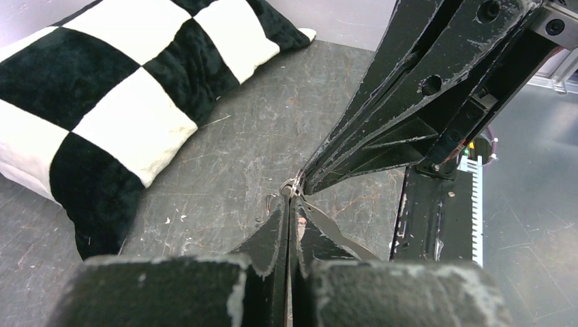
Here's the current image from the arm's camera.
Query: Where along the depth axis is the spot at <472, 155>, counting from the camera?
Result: 55.7 cm
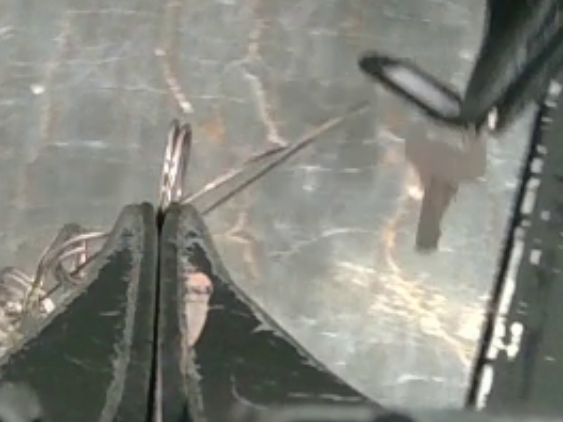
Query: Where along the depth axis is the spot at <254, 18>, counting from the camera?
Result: 41.6 cm
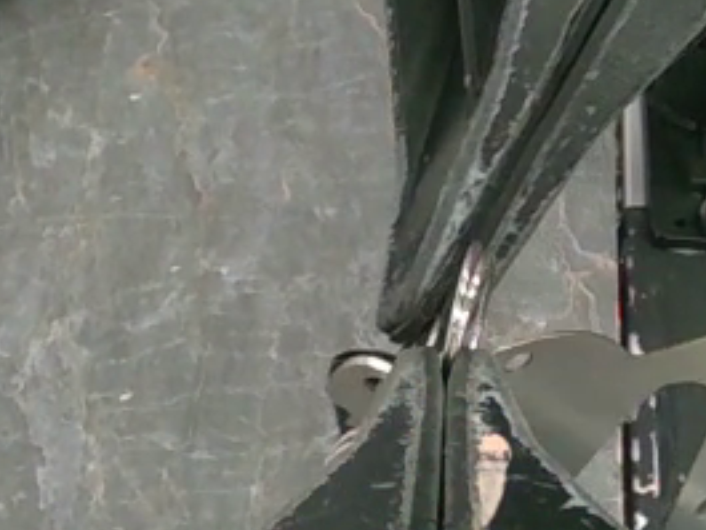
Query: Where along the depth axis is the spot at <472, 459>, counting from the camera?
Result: 10.7 cm
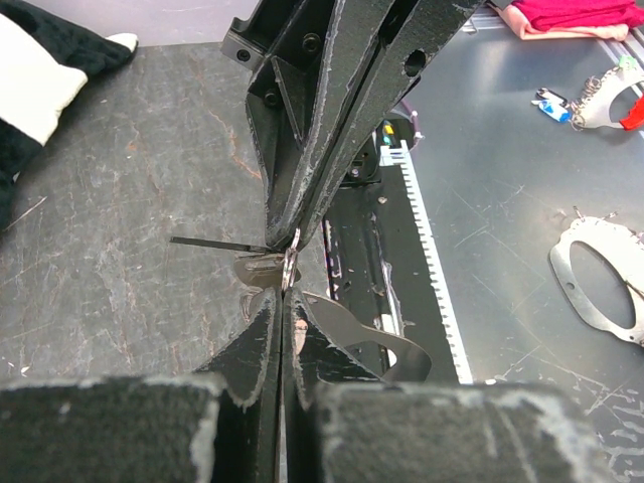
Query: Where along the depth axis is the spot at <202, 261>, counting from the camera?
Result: 51.2 cm
